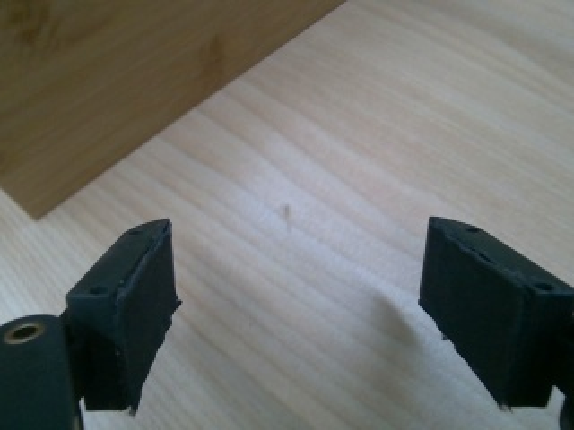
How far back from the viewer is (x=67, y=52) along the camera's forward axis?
100 millimetres

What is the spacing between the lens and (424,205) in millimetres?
134

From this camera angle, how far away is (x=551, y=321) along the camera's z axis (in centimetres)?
6.6

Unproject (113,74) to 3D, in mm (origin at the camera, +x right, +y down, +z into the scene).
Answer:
(-52, -43, 115)

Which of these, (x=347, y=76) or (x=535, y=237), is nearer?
(x=535, y=237)

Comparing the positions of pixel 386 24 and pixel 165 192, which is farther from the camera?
pixel 386 24

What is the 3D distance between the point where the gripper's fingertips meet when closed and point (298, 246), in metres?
0.01

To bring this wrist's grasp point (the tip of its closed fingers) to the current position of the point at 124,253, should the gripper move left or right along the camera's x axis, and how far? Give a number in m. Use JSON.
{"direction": "left", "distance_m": 0.034}

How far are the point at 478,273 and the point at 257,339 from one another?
0.06 metres

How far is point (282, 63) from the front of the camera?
16.7 centimetres

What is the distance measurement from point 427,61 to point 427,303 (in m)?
0.11

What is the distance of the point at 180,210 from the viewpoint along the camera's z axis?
12.9 cm

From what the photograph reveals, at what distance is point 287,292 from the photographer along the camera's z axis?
0.12 metres

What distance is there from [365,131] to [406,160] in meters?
0.02

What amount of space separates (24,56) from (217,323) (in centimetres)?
8.5

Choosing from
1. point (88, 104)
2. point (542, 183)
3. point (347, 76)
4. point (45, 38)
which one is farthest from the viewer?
point (347, 76)

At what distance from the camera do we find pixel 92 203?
128mm

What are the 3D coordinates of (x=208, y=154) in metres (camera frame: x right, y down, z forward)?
(-0.029, -0.022, 0.141)

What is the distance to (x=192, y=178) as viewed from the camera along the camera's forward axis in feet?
0.44

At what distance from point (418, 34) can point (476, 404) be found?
0.15 m

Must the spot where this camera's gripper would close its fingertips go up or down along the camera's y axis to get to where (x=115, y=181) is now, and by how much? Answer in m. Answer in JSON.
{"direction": "up", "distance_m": 0.018}

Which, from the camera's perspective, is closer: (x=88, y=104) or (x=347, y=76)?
(x=88, y=104)

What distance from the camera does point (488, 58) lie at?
0.17 m

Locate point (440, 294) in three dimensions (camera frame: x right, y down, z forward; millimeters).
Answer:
(34, 18, 88)

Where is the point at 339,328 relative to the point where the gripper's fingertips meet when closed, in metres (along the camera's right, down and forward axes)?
(0.013, 0.026, -0.001)

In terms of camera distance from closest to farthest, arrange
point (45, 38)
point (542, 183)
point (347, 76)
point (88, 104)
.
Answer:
point (45, 38)
point (88, 104)
point (542, 183)
point (347, 76)
